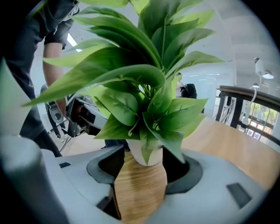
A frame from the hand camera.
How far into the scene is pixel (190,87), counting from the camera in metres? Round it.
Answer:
1.3
